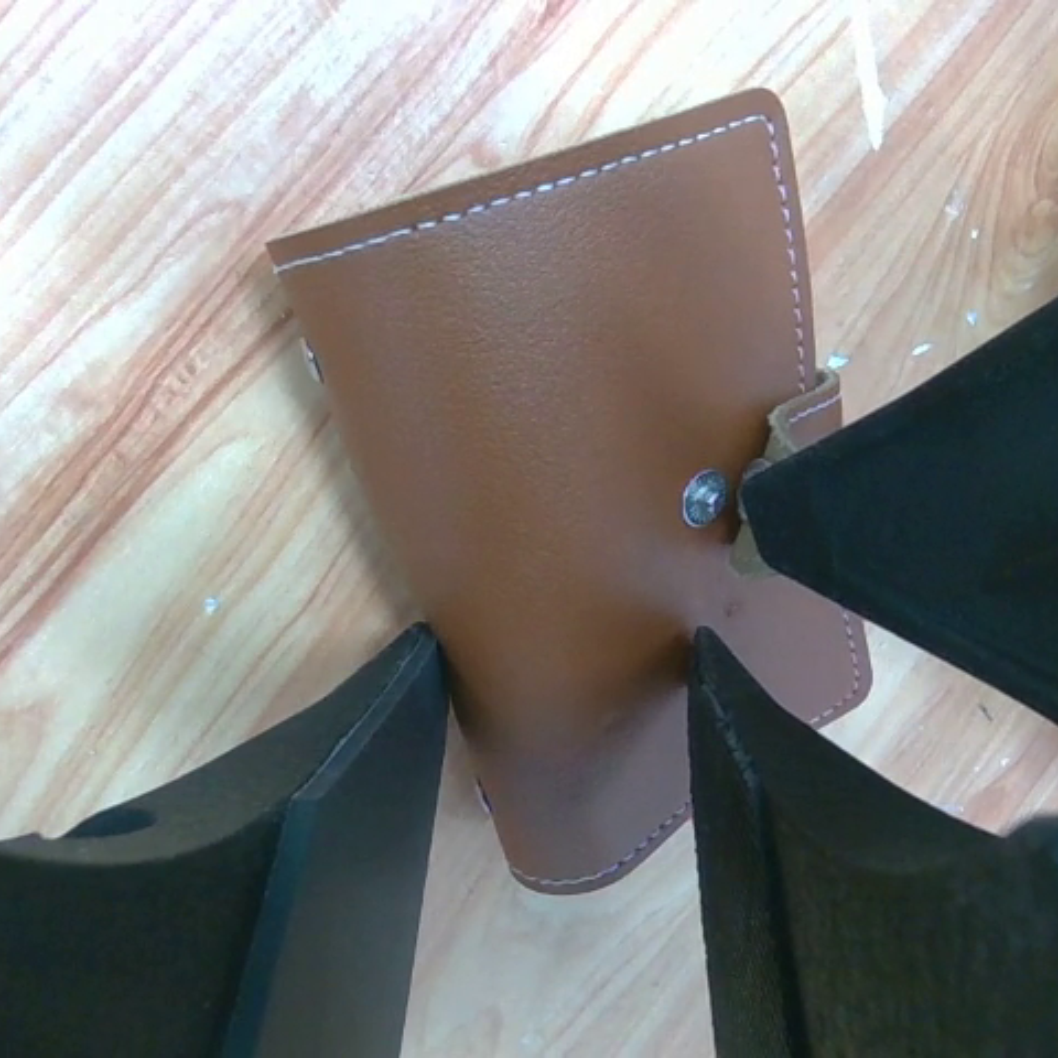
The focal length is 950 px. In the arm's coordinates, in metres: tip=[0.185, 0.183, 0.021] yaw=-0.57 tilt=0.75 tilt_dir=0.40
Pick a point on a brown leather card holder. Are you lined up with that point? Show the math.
Brown leather card holder: at (556, 329)
Spot straight below the gripper: (560, 647)
Error right in the image ≈ -0.007 m
Error up in the image ≈ 0.050 m
Image right, in the arm's axes = (cos(yaw), sin(yaw)) = (cos(-0.57), sin(-0.57)) = (0.842, -0.540)
Image up, in the arm's axes = (-sin(yaw), cos(yaw)) = (0.540, 0.842)
Move = error right × image right + error up × image up = -0.007 × (0.842, -0.540) + 0.050 × (0.540, 0.842) = (0.021, 0.046) m
Target = tip + move = (0.185, 0.183) + (0.021, 0.046) = (0.206, 0.229) m
Length of the move = √(0.021² + 0.046²) = 0.051 m
Lined up (within 0.02 m)? 0.051 ≥ 0.02, so no
